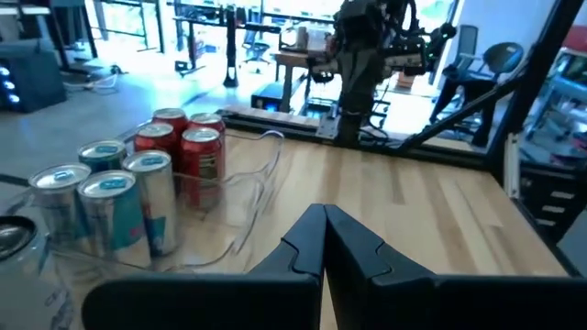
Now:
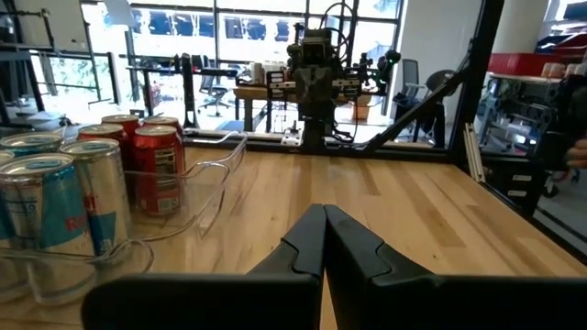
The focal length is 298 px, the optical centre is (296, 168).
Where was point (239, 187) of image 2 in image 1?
[272, 185]
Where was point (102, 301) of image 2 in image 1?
on the gripper
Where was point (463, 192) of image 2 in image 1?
[490, 210]
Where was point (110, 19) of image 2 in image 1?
out of view
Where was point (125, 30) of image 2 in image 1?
out of view
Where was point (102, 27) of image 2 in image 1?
out of view
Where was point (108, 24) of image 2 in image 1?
out of view
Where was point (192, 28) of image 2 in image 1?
out of view
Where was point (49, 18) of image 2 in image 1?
out of view
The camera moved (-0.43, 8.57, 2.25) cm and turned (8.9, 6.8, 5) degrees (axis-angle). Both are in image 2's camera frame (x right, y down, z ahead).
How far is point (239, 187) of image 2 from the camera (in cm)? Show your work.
In image 1: (272, 185)
Lens distortion: small
Without the rotation = (272, 185) rotated by (-8.9, -6.8, -5) degrees = (239, 237)
Parallax in y = 237 - 187 = 50 px
Pixels from centre = 237 - 168 = 69 px
Depth = (focal length · move down - pixels from centre · move ahead) / parallax = (298 · 8.57 - 69 · 2.25) / 50 = (2553.86 - 155.25) / 50 = 2398.61 / 50 = 48.0 cm
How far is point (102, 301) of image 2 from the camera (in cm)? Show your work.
In image 1: it moves with the camera, so can't triangulate
Estimated depth ≈ 3.6 cm
